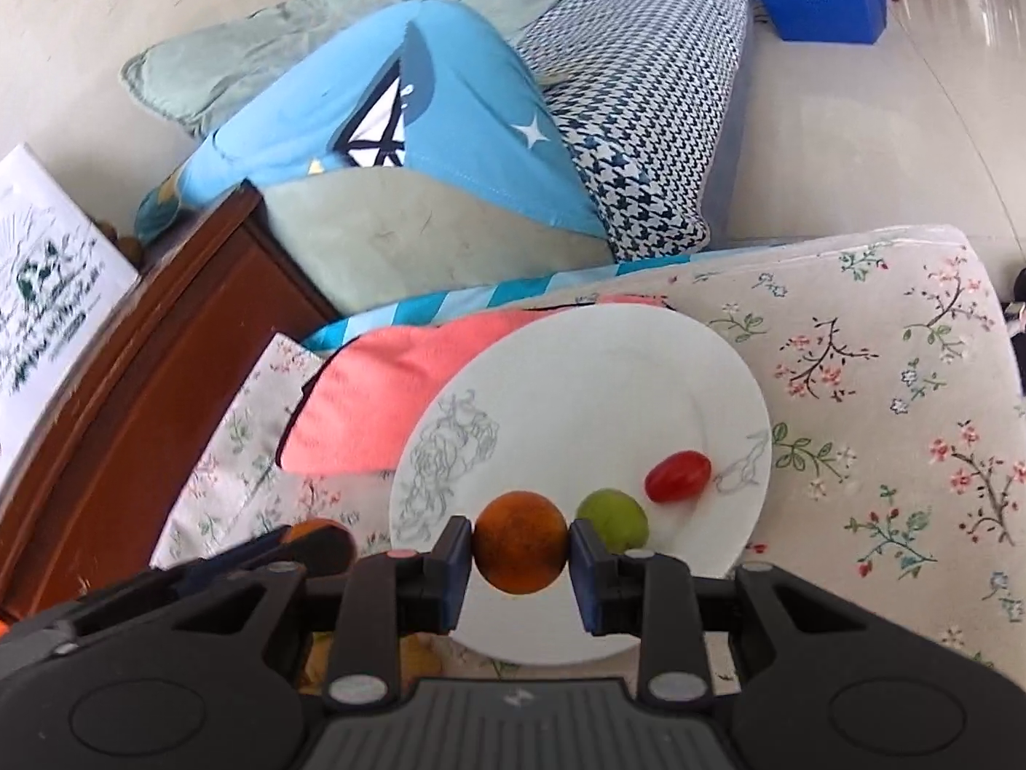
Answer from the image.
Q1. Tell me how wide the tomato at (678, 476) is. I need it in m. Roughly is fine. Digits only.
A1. 0.02

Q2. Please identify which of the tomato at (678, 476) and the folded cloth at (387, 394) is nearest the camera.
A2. tomato

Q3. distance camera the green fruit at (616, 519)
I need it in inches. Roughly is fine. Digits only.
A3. 9

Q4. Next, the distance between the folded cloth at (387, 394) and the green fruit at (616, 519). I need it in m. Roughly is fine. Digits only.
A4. 0.20

